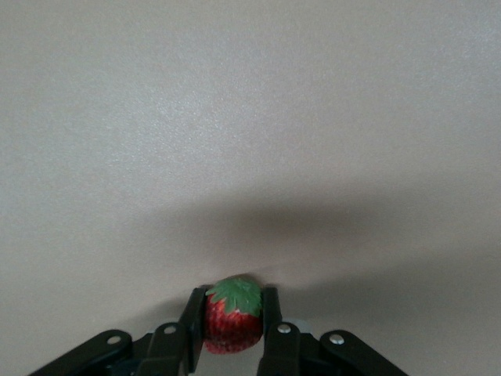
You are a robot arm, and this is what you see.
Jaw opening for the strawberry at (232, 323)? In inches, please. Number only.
1.0
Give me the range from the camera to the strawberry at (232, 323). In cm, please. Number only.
13.6
